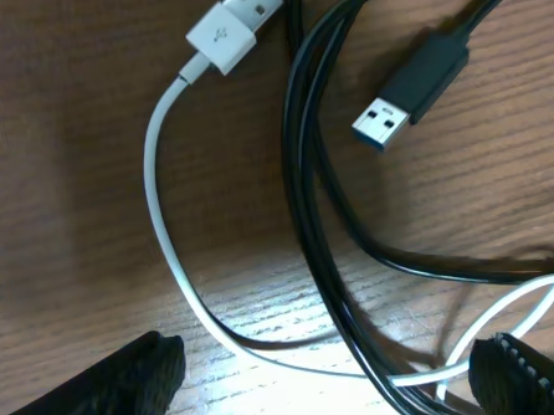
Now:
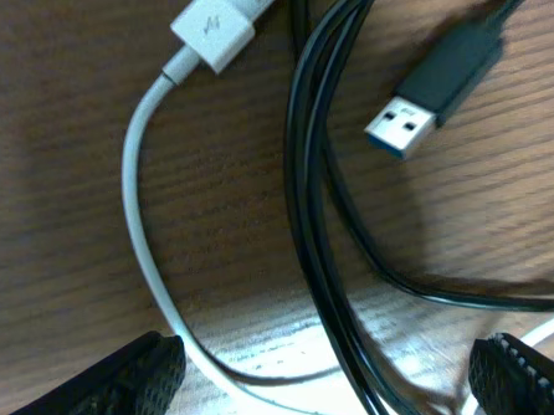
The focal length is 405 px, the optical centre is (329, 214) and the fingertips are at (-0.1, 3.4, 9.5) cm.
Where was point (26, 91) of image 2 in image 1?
[65, 92]
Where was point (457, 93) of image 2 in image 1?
[430, 95]
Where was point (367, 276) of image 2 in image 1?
[355, 252]
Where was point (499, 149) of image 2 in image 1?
[468, 141]
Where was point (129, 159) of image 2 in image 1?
[150, 149]
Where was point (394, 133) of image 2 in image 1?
[376, 129]
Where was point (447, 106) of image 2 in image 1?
[421, 106]
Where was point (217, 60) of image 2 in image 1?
[225, 64]
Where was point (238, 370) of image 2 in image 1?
[241, 335]
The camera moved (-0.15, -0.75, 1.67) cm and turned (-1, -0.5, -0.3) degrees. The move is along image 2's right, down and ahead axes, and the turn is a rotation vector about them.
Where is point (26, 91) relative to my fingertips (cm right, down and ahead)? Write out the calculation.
In image 1: (65, 92)
Lens distortion: small
With the camera's turn undone = (65, 92) rotated by (1, 0.5, 0.3) degrees = (69, 84)
Shift in x = 69 − 26 = 43 px
Pixels from centre = 69 − 329 = -260 px
Depth = (focal length × move right − pixels from centre × move ahead) / shift = (405 × (-0.15) − (-260) × 1.67) / 43 = (-60.75 − (-434.2)) / 43 = 373.45 / 43 = 8.7 cm
Right of the camera = (x − centre x) × depth / focal length = (26 − 329) × 8.7 / 405 = -6.5 cm
Down from the camera = (y − centre y) × depth / focal length = (91 − 214) × 8.7 / 405 = -2.6 cm
From the fingertips = (right, down, depth) − fingertips = (-6.5, -2.6, 8.7) − (-0.1, 3.4, 9.5) = (-6.4, -6.0, -0.8) cm
Would the fingertips close on that exact spot? no
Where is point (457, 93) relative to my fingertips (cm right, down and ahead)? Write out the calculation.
In image 1: (430, 95)
Lens distortion: small
With the camera's turn undone = (430, 95) rotated by (1, 0.5, 0.3) degrees = (435, 88)
Shift in x = 435 − 457 = -22 px
Pixels from centre = 435 − 329 = 106 px
Depth = (focal length × move right − pixels from centre × move ahead) / shift = (405 × (-0.15) − 106 × 1.67) / (-22) = (-60.75 − 177.02) / (-22) = -237.77 / (-22) = 10.8 cm
Right of the camera = (x − centre x) × depth / focal length = (457 − 329) × 10.8 / 405 = 3.4 cm
Down from the camera = (y − centre y) × depth / focal length = (93 − 214) × 10.8 / 405 = -3.2 cm
From the fingertips = (right, down, depth) − fingertips = (3.4, -3.2, 10.8) − (-0.1, 3.4, 9.5) = (3.5, -6.6, 1.3) cm
Would the fingertips close on that exact spot? no
